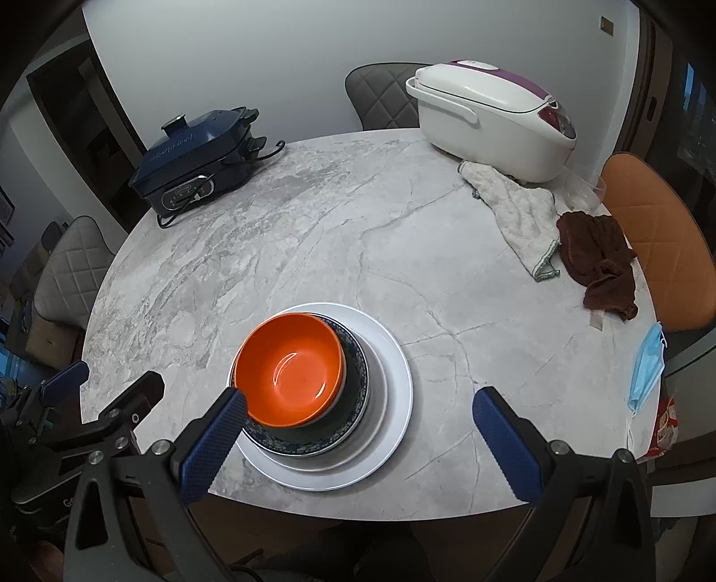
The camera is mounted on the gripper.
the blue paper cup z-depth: not visible
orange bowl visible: yes
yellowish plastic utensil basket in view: no
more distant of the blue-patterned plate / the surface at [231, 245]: the surface at [231, 245]
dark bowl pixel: [351, 384]
